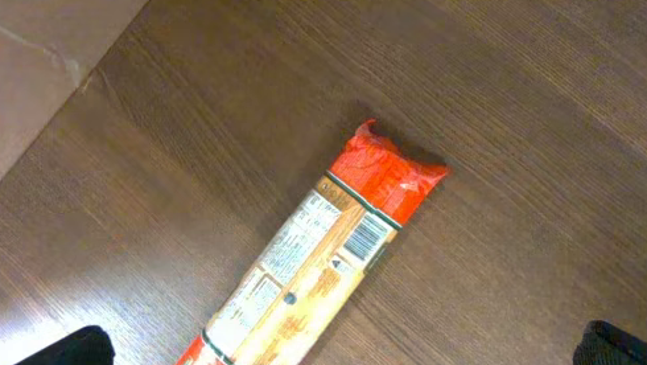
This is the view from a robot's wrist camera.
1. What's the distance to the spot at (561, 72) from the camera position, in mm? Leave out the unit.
375
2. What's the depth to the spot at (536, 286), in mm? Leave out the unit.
353
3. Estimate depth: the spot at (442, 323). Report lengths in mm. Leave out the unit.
365
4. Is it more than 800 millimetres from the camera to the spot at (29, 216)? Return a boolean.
false
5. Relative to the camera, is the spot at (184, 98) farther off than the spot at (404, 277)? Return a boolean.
true
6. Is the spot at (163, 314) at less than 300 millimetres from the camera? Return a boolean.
false
